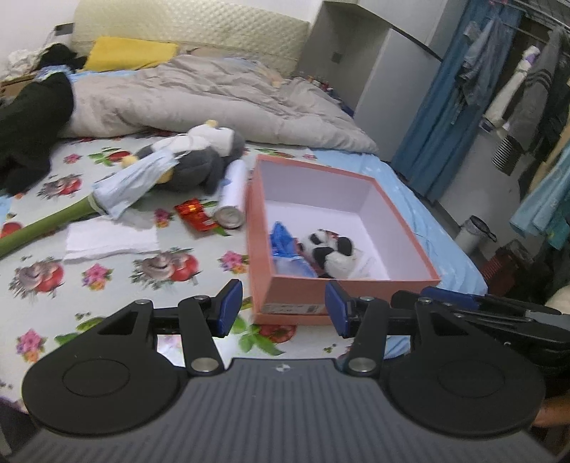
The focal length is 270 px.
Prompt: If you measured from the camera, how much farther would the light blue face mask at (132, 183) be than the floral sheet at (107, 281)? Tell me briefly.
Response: by 85 mm

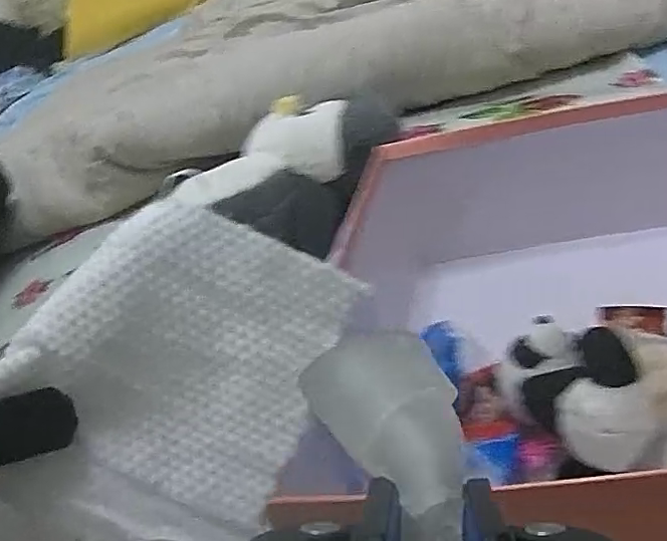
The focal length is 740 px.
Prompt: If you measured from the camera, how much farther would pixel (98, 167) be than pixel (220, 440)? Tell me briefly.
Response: by 710 mm

